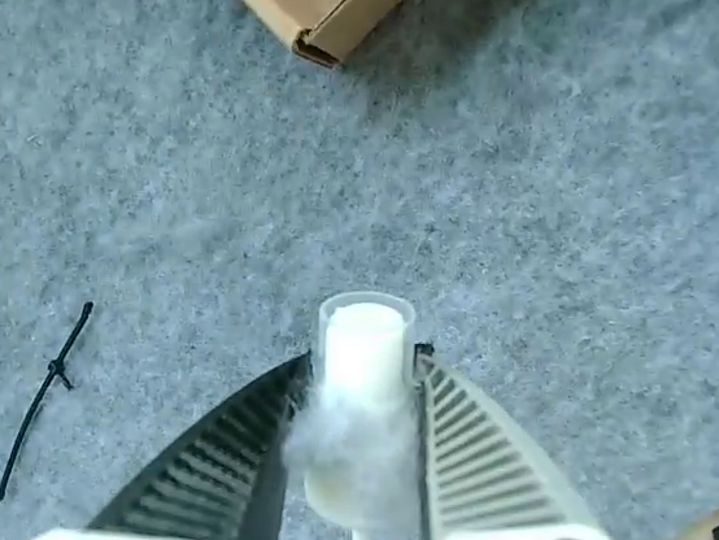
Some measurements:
- range to the point at (82,321): 21.6cm
- depth at the point at (471,301): 18.9cm
- the cardboard box at (329,16) distance from viewpoint: 14.1cm
- point-to-point distance the cardboard box at (329,16)–the point at (181,66): 7.2cm
